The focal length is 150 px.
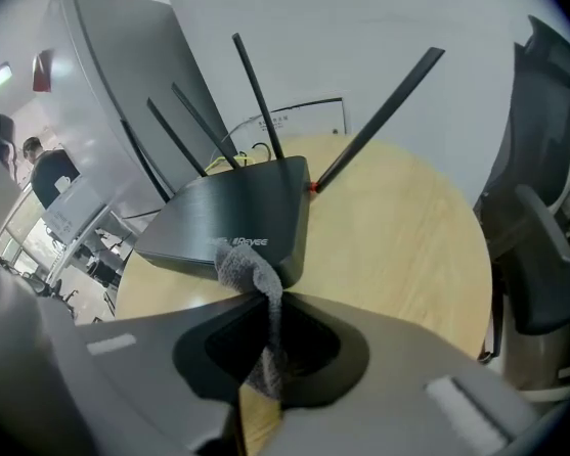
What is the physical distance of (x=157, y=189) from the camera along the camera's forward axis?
0.230 m

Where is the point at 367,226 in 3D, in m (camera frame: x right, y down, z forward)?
(0.086, -0.001, 0.152)

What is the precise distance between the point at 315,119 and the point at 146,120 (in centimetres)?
50.1

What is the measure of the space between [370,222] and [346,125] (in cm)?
34.2

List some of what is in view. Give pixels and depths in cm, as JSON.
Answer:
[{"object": "grey cloth", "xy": [248, 267], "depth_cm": 11.3}]

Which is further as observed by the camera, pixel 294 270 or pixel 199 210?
pixel 199 210

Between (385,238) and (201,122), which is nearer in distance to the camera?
(385,238)

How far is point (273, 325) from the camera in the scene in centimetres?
10.1

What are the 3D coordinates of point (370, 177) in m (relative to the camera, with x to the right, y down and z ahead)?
(0.124, -0.071, 0.201)

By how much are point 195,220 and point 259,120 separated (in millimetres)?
420

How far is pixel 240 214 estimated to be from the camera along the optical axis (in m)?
0.150

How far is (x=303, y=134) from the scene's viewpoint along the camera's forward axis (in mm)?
403

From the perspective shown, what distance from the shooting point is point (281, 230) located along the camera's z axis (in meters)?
0.123

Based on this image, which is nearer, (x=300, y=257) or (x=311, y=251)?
(x=300, y=257)

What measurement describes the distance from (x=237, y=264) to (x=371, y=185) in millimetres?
190

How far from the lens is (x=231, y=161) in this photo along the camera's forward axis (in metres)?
0.243

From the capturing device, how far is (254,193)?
0.552 feet

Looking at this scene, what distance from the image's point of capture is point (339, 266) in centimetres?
13.5
